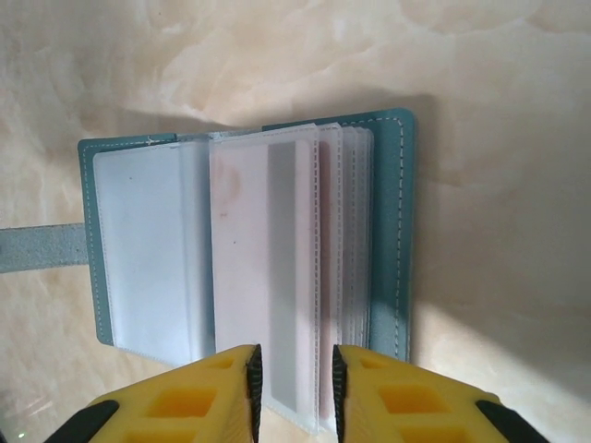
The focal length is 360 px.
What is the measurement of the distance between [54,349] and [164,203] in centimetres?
18.8

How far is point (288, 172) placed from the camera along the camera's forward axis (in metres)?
0.112

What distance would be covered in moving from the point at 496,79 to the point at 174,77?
0.133 m

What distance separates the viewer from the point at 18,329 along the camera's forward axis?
0.959 ft

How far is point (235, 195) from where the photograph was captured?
130 millimetres

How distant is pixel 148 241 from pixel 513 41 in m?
0.148

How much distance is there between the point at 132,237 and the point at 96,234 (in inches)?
1.05

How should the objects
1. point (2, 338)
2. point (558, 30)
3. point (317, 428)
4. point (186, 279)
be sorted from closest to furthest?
point (558, 30), point (317, 428), point (186, 279), point (2, 338)

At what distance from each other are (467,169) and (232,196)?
0.255 feet

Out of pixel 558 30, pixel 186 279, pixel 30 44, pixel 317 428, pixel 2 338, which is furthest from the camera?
pixel 2 338

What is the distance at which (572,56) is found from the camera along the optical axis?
0.288 ft

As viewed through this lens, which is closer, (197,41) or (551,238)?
(551,238)

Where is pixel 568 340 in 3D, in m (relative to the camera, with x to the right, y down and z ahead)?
(0.070, 0.030, 0.093)

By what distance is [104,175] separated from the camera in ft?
0.549

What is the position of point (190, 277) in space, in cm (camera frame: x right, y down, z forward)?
(-4.3, 2.1, 14.8)

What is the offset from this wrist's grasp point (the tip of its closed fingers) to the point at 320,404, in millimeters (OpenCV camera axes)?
(7, 22, 22)

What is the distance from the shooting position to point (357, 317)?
10.7 centimetres

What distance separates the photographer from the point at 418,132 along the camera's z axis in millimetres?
109

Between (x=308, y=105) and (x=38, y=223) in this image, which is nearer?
(x=308, y=105)

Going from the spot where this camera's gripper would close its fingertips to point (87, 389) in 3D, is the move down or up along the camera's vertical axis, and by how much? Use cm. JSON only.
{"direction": "down", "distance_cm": 7.2}

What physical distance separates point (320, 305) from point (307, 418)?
0.037m

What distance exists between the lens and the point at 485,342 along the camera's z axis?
0.103m

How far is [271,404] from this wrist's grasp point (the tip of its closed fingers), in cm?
4.4

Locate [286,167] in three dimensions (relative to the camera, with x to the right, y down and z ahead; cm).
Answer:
(-0.3, -1.8, 11.2)

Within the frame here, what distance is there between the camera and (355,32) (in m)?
0.117

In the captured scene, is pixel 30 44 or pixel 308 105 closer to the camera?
pixel 308 105

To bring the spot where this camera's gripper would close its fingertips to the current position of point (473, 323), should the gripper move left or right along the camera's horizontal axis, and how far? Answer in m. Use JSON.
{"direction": "right", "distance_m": 0.051}
